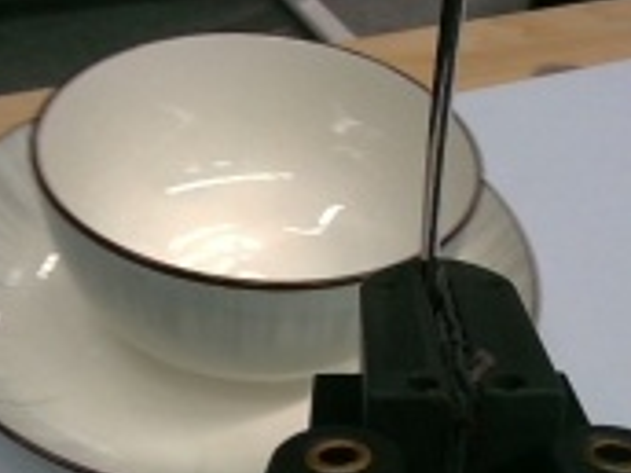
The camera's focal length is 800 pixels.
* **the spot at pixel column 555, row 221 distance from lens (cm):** 31.7
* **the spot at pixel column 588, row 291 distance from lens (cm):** 28.7
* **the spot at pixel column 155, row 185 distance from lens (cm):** 24.3
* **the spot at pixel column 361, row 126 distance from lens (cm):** 25.1
